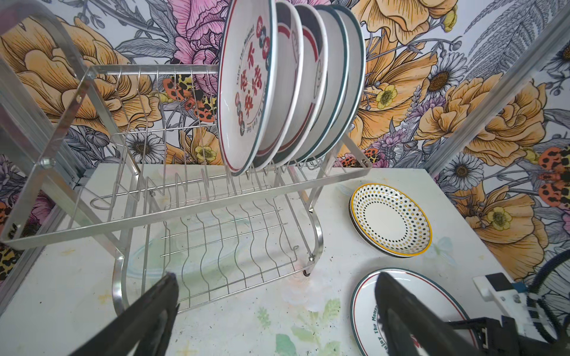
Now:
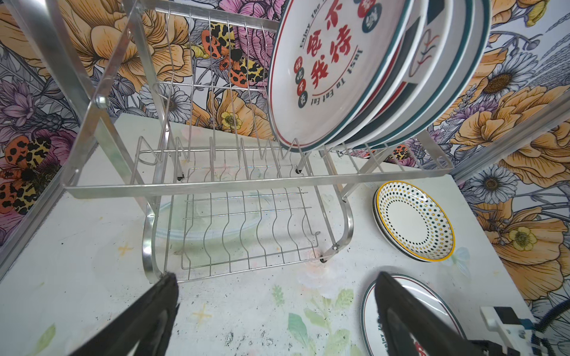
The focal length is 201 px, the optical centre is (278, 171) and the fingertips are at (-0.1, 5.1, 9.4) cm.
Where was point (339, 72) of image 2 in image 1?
[258, 103]
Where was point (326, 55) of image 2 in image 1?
[250, 89]
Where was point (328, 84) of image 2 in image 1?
[254, 113]
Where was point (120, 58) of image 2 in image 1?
[69, 120]
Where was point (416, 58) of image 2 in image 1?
[316, 83]
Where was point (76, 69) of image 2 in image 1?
[18, 141]
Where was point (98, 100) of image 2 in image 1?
[43, 162]
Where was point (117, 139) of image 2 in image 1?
[69, 192]
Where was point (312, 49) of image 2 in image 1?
[243, 86]
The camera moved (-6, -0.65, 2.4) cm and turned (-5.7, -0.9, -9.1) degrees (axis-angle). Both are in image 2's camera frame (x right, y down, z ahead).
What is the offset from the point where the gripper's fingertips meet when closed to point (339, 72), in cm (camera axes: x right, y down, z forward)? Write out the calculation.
Same point in image 1: (258, 103)
Lens distortion: small
Corrected for the turn = (258, 103) rotated by (5.7, 0.9, 9.1) degrees = (273, 78)
Parallax in x = 273 - 339 = -66 px
Pixels from centre = 273 - 278 = -5 px
Depth = (focal length · move right - pixels from centre · move ahead) / parallax = (201 · (-6) - (-5) · 2.4) / (-66) = (-1206 - (-12)) / (-66) = -1194 / (-66) = 18.1 cm
Right of the camera ≈ 5.6 cm
Down from the camera ≈ -8.5 cm
From the fingertips = (right, down, depth) - fingertips = (5.6, -8.5, 18.1) - (-0.1, 5.1, 9.4) = (5.7, -13.6, 8.7) cm
Between the fingers? no
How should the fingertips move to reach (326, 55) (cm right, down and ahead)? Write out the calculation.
Same point in image 1: (250, 89)
Lens distortion: small
Corrected for the turn = (250, 89) rotated by (5.7, 0.9, 9.1) degrees = (267, 61)
Parallax in x = 267 - 326 = -59 px
Pixels from centre = 267 - 278 = -11 px
Depth = (focal length · move right - pixels from centre · move ahead) / parallax = (201 · (-6) - (-11) · 2.4) / (-59) = (-1206 - (-26.4)) / (-59) = -1179.6 / (-59) = 20.0 cm
Right of the camera ≈ 4.8 cm
Down from the camera ≈ -10.9 cm
From the fingertips = (right, down, depth) - fingertips = (4.8, -10.9, 20.0) - (-0.1, 5.1, 9.4) = (4.9, -16.0, 10.6) cm
Between the fingers? no
